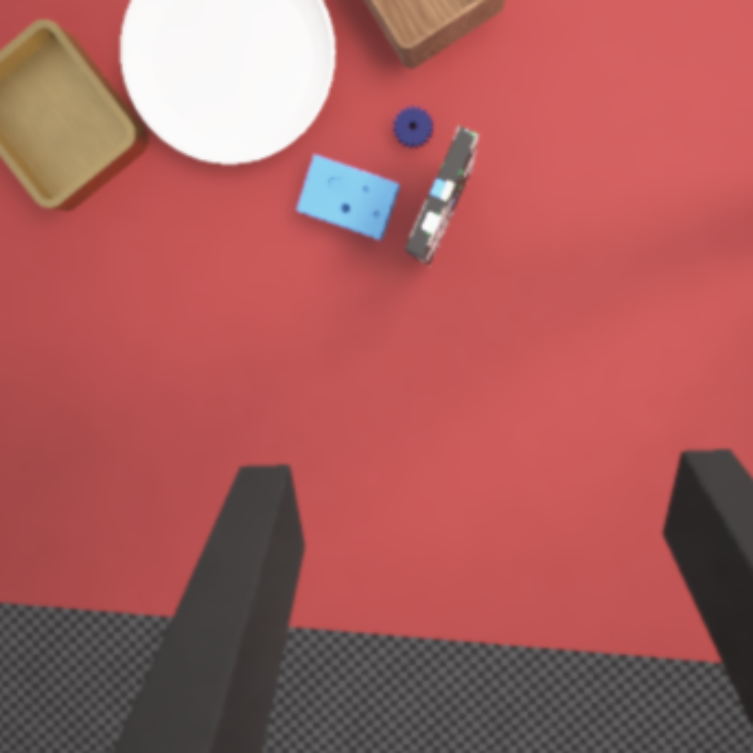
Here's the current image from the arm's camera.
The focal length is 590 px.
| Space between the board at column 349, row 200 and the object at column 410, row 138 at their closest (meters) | 0.03 meters |
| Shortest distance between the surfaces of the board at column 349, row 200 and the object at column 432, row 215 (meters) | 0.03 meters |
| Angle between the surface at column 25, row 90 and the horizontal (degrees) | 0 degrees |
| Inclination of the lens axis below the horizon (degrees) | 79 degrees |
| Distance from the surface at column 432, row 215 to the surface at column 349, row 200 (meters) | 0.11 meters |
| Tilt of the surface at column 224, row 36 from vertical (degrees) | 90 degrees |
